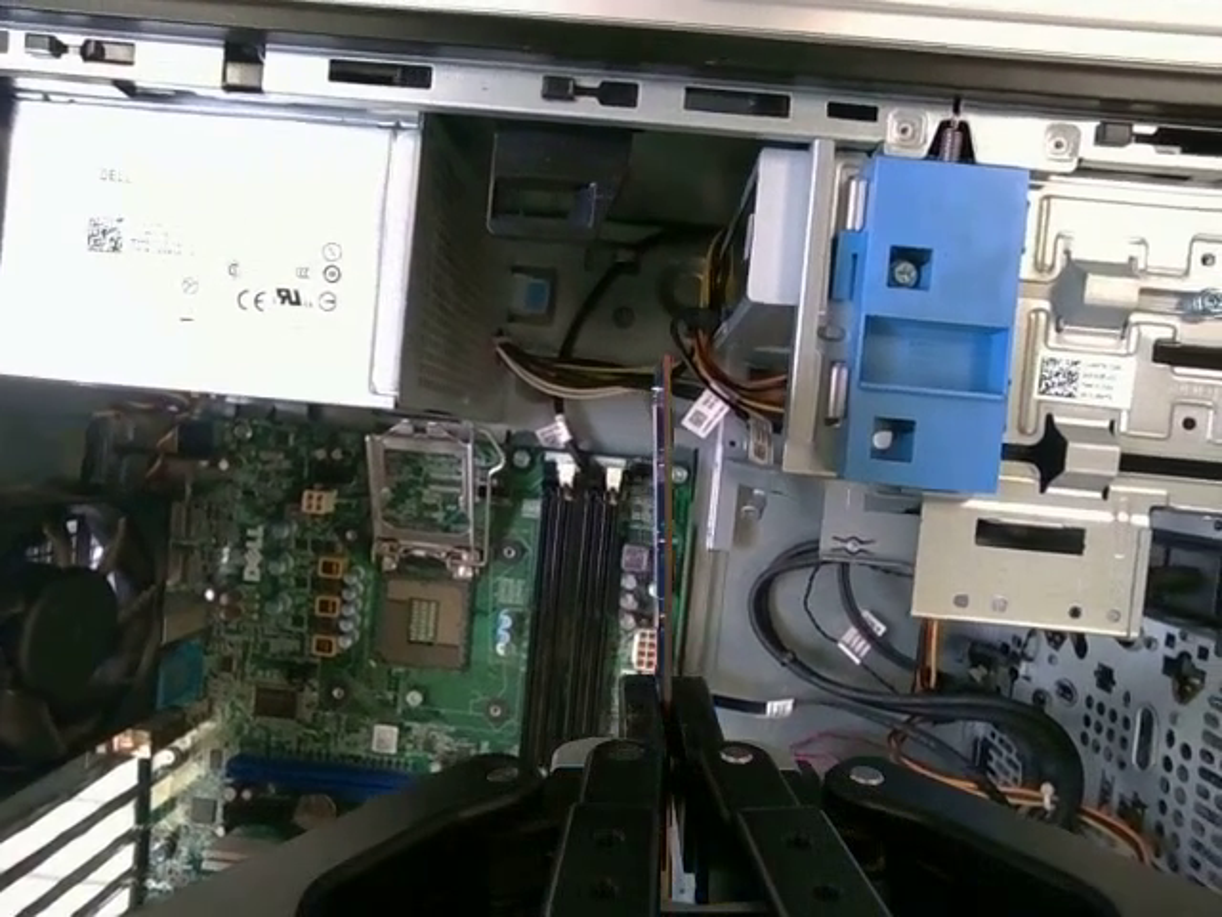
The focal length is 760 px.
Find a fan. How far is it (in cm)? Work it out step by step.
Pixel: (79, 583)
Endpoints: (80, 507), (80, 749)
Size in the image = 749 - 507 = 242 px
Real size ~ 8.6 cm
Distance = focal length * real size / size in the image = 760 * 8.6 / 242 = 27.0 cm
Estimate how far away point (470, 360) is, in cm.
28.5
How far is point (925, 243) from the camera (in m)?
0.188
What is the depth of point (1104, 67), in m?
0.184
